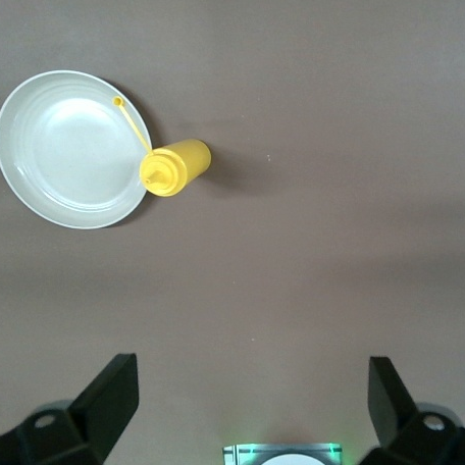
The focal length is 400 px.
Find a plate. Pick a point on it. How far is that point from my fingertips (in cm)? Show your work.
Where the fingertips would meet: at (257, 365), depth ≈ 16.4 cm
Plate: at (70, 153), depth ≈ 51.8 cm
Forward = object depth − fingertip depth = 51.8 − 16.4 = 35.4 cm
Right of the fingertips ≈ -26.9 cm
Down from the fingertips ≈ -15.0 cm
Total distance = √(forward² + right² + down²) = √(35.4² + (-26.9)² + (-15.0)²) = 46.9 cm
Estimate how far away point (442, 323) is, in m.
0.587
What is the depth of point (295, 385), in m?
0.617
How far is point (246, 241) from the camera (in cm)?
55.3
